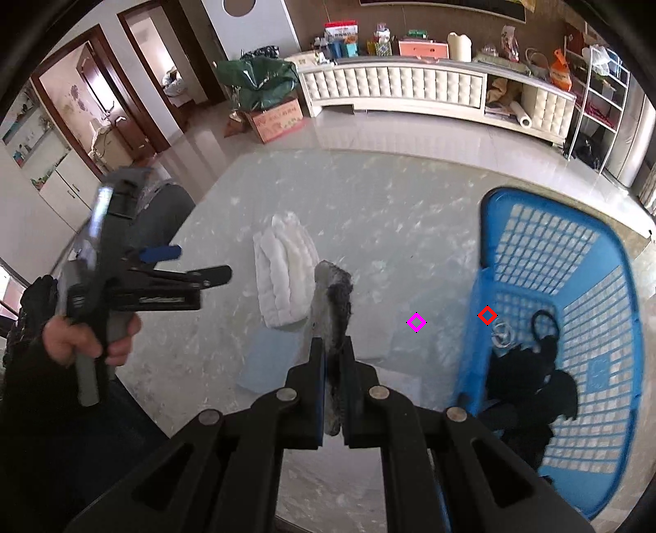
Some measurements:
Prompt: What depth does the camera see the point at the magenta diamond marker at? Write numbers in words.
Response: Two hundred fifty-six millimetres.

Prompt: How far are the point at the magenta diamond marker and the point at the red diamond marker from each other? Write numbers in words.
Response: One hundred thirty-eight millimetres.

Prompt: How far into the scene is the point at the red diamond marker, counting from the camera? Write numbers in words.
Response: One hundred twenty millimetres.

